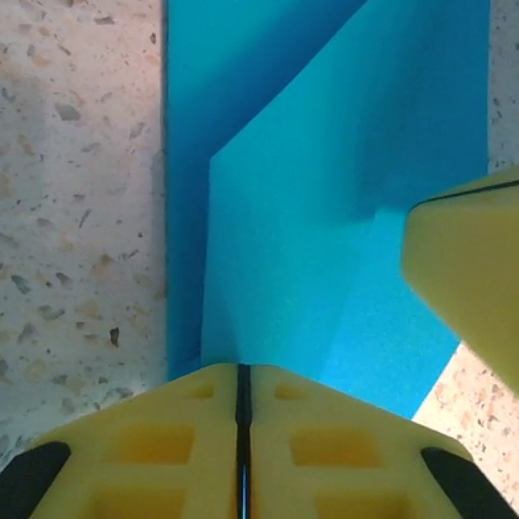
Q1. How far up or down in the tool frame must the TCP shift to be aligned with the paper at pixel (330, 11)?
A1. Up 59 mm.

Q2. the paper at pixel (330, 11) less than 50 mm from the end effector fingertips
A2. Nope.

